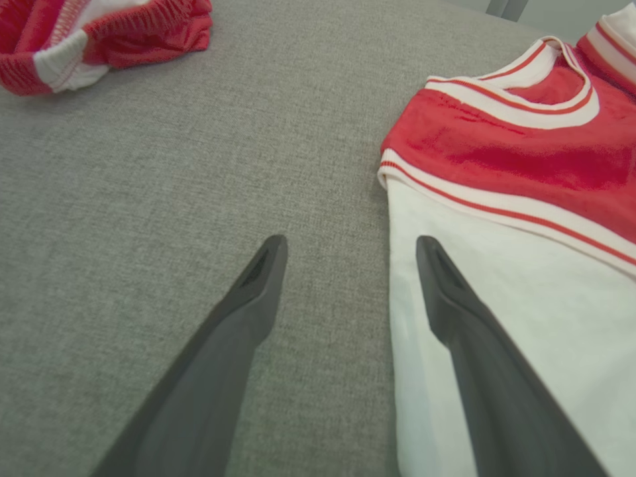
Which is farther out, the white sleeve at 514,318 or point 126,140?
point 126,140
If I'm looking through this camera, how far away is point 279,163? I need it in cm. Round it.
around 14 cm
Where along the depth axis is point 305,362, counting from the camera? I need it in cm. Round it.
around 11 cm
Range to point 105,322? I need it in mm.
around 107 mm
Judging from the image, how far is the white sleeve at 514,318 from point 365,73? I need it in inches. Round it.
around 6 in
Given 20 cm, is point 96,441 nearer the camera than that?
yes
